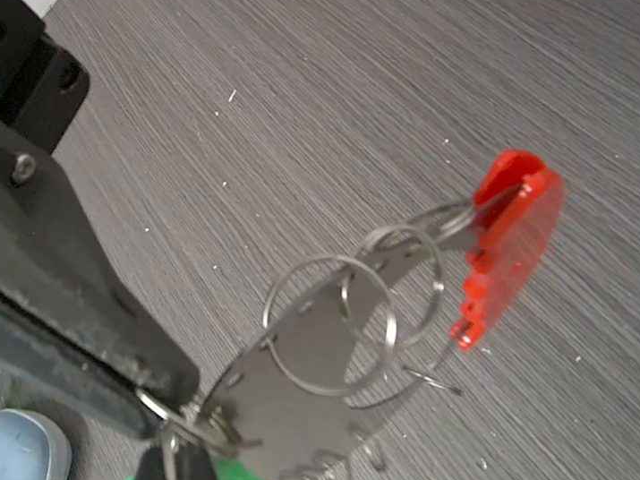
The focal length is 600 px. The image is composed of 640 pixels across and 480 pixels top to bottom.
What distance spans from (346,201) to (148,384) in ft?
1.059

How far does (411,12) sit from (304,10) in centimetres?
8.1

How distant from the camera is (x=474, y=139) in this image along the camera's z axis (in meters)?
0.398

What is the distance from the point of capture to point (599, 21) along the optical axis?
38.9cm

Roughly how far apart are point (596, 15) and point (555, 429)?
0.727ft

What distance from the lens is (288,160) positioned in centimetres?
43.5

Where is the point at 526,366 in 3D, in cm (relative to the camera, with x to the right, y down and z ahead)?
(10.3, 5.8, 36.7)

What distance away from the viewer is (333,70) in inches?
17.21

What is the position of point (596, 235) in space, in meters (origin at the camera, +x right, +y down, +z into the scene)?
(0.142, -0.007, 0.370)

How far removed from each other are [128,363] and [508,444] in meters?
0.302

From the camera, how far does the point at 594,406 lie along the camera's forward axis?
35.5 centimetres

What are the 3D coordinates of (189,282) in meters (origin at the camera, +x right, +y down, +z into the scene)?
(-0.099, 0.028, 0.441)

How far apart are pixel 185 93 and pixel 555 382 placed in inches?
12.16

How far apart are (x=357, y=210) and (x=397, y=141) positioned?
2.00 inches

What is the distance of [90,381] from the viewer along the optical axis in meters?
0.096

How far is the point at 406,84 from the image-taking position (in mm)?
418

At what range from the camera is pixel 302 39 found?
0.450 m

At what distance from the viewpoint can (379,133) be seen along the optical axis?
41.8 centimetres
